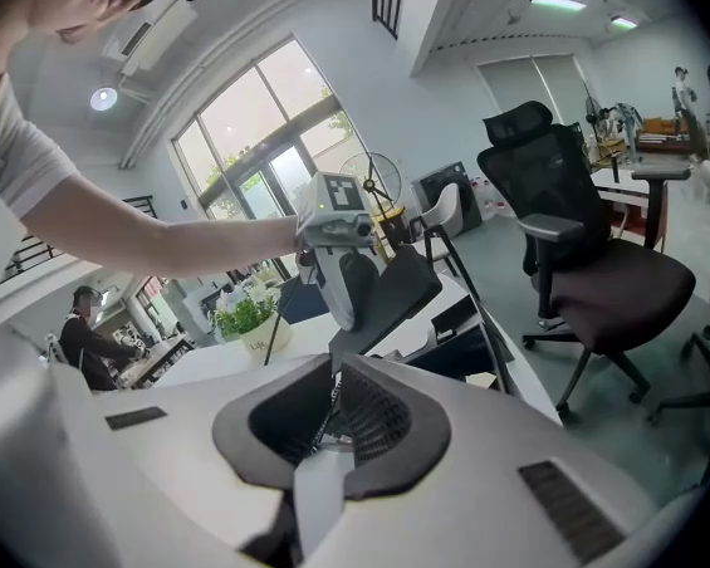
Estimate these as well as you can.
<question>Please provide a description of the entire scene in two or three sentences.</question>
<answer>The wide-angle view shows a bright, high-ceilinged workspace with tall windows, a white table and a black office chair with a headrest. From the left, a person's arm reaches towards a pale grey device held above the table, near a potted plant with green leaves. The dark-padded jaws of a gripper occupy the foreground, while other people and a standing fan are visible in the background.</answer>
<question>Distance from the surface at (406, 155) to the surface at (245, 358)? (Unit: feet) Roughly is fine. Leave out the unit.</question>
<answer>10</answer>
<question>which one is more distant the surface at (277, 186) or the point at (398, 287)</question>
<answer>surface at (277, 186)</answer>
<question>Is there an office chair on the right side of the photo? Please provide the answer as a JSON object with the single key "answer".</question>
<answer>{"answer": "yes"}</answer>
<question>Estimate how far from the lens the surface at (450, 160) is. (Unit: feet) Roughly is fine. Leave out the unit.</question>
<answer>8</answer>
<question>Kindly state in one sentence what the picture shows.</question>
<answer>The picture shows a gripper's view of an office-like workspace in which a person's arm extends towards a pale grey device above a white table.</answer>
